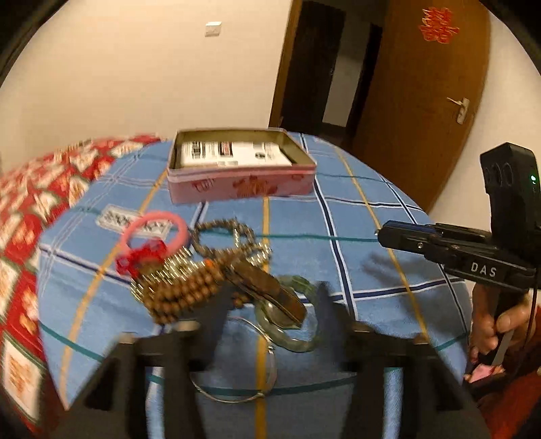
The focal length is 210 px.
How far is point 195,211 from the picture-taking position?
0.777 feet

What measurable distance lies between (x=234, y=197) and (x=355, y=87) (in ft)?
10.886

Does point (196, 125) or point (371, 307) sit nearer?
point (371, 307)

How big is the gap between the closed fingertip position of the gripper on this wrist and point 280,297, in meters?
0.023

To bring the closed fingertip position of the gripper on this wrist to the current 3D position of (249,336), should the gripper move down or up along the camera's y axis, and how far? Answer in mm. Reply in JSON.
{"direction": "down", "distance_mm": 44}

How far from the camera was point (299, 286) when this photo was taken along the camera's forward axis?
179 mm

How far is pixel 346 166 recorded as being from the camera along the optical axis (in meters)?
0.375

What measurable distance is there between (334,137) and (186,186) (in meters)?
3.300

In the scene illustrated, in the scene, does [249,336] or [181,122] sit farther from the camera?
[181,122]

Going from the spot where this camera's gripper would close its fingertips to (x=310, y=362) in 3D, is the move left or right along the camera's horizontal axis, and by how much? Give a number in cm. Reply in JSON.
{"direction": "right", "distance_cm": 2.9}

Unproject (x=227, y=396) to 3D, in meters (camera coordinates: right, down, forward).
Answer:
(-0.031, 0.111, 0.106)

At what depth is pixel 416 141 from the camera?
94.7 cm

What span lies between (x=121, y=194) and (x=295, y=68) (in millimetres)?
2921

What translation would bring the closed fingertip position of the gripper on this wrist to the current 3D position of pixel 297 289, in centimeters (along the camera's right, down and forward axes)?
(2.2, 1.5, 4.7)

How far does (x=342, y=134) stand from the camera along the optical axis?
9.844 ft

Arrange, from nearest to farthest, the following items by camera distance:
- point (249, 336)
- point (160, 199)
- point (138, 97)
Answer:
point (249, 336)
point (160, 199)
point (138, 97)

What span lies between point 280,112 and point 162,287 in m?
1.404

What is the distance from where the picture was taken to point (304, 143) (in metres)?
0.422

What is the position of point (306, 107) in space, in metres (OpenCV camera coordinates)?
(0.486, -1.815, 2.602)

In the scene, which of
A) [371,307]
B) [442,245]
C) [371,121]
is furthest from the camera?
[371,121]

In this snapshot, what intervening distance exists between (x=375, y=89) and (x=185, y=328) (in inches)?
72.23

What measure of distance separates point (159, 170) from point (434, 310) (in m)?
0.420

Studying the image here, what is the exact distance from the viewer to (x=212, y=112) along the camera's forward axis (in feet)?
3.794

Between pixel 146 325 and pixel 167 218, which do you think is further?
pixel 167 218

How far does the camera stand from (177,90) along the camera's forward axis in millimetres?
983

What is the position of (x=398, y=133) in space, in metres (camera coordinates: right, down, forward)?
(0.843, -0.662, 1.088)

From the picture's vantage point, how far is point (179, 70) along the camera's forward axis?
892 mm
